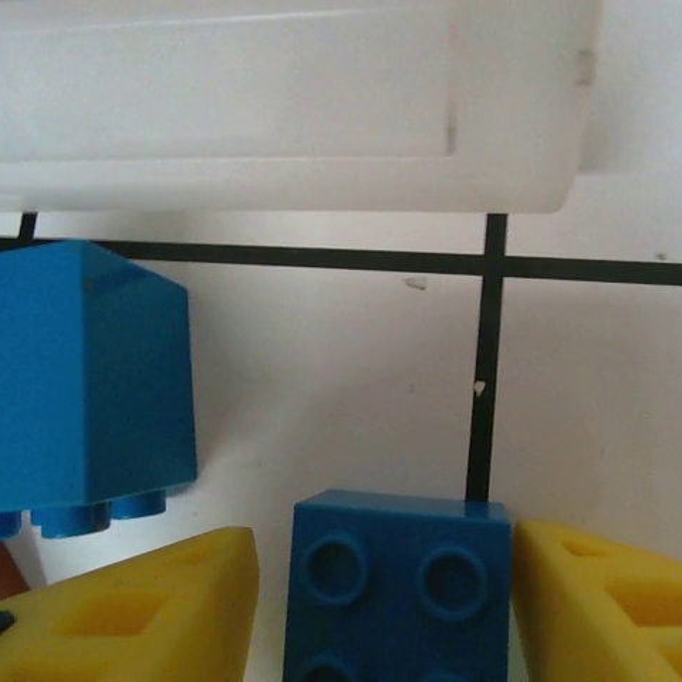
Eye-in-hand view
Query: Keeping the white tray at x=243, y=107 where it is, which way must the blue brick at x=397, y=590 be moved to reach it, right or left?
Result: left
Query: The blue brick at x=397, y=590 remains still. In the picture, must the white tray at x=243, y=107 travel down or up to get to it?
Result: down
